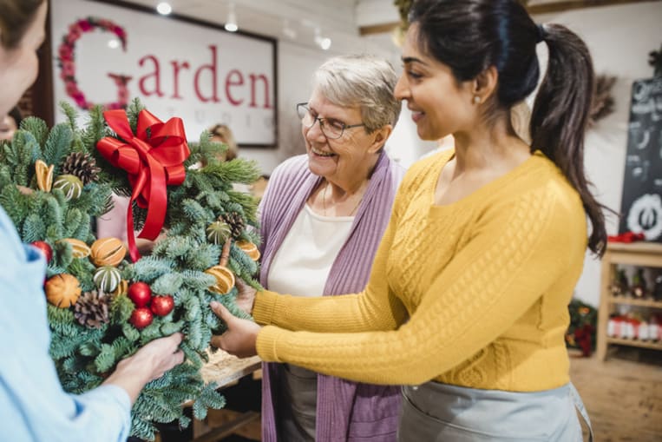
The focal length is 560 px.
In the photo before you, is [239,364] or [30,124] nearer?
[30,124]

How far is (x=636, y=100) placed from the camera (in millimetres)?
4668

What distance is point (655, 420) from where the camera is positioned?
11.4ft

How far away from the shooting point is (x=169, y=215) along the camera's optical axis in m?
1.24

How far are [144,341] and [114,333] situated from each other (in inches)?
2.4

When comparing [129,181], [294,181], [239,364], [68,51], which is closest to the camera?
[129,181]

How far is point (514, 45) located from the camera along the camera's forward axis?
39.6 inches

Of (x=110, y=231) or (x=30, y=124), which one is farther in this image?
(x=110, y=231)

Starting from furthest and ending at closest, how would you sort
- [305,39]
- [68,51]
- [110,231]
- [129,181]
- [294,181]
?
[305,39], [68,51], [110,231], [294,181], [129,181]

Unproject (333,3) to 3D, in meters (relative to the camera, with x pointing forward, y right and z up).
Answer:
(5.45, 0.03, 2.13)

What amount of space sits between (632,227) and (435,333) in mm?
4417

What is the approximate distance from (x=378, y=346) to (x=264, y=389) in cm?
68

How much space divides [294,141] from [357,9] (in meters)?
1.53

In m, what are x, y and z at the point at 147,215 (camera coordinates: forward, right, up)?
(1.16, -0.38, 0.01)

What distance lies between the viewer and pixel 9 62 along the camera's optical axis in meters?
0.76

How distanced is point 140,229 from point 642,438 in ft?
10.6

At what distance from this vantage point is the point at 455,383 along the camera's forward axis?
1.13 m

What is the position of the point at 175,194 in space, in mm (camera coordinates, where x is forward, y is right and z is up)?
(1225, -342, 57)

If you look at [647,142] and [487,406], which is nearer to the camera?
[487,406]

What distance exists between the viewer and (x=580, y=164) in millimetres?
1050

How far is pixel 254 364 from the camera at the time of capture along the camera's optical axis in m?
1.49

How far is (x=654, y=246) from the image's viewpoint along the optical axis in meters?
4.24

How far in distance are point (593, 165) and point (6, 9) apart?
5.05 metres
